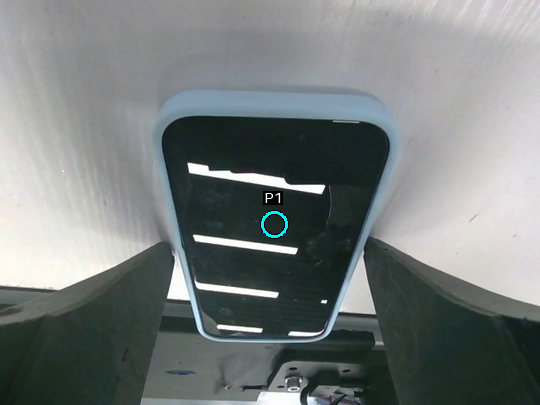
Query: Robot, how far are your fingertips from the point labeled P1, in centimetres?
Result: 2.7
